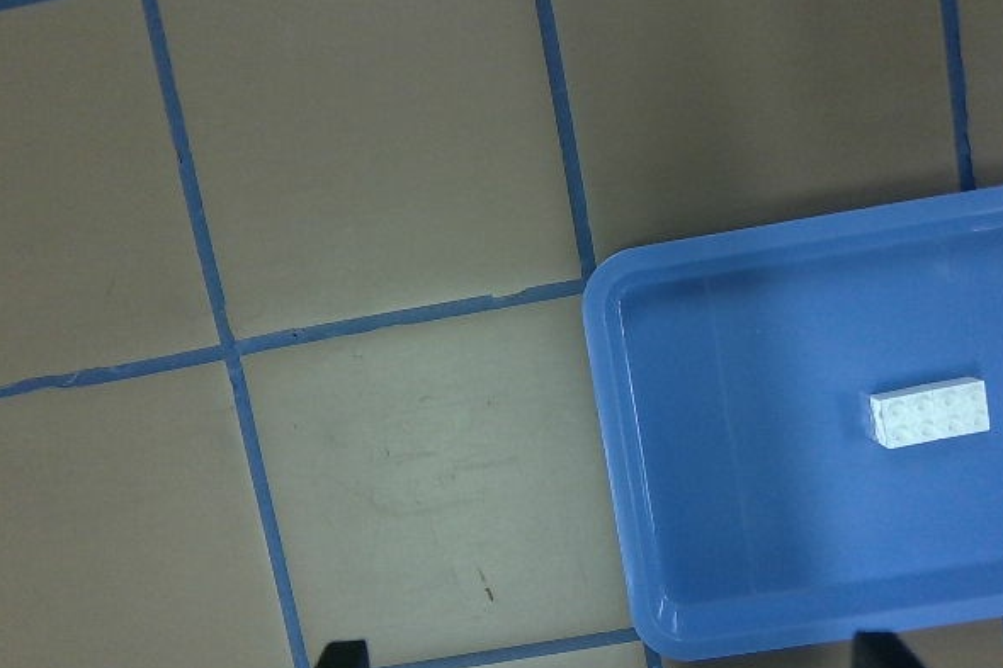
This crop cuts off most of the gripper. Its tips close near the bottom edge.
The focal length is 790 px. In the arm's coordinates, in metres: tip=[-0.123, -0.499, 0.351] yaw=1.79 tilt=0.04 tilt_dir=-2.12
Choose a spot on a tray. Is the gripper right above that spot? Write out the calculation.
Tray: at (743, 503)
Going straight down, the gripper lands at: (580, 409)
Error right in the image ≈ 0.106 m
Error up in the image ≈ -0.064 m
Image right, in the arm's axes = (cos(yaw), sin(yaw)) = (cos(1.79), sin(1.79)) = (-0.217, 0.976)
Image up, in the arm's axes = (-sin(yaw), cos(yaw)) = (-0.976, -0.217)
Move = error right × image right + error up × image up = 0.106 × (-0.217, 0.976) + (-0.064) × (-0.976, -0.217) = (0.039, 0.117) m
Goal = tip + move = (-0.123, -0.499) + (0.039, 0.117) = (-0.084, -0.382) m
Length of the move = √(0.039² + 0.117²) = 0.123 m
Lined up (within 0.02 m)? 0.123 ≥ 0.02, so no
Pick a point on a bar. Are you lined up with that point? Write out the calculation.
Bar: at (929, 413)
Going straight down, the gripper lands at: (580, 409)
Error right in the image ≈ 0.214 m
Error up in the image ≈ -0.004 m
Image right, in the arm's axes = (cos(yaw), sin(yaw)) = (cos(1.79), sin(1.79)) = (-0.217, 0.976)
Image up, in the arm's axes = (-sin(yaw), cos(yaw)) = (-0.976, -0.217)
Move = error right × image right + error up × image up = 0.214 × (-0.217, 0.976) + (-0.004) × (-0.976, -0.217) = (-0.043, 0.210) m
Goal = tip + move = (-0.123, -0.499) + (-0.043, 0.210) = (-0.166, -0.289) m
Length of the move = √((-0.043)² + 0.210²) = 0.214 m
Lined up (within 0.02 m)? 0.214 ≥ 0.02, so no
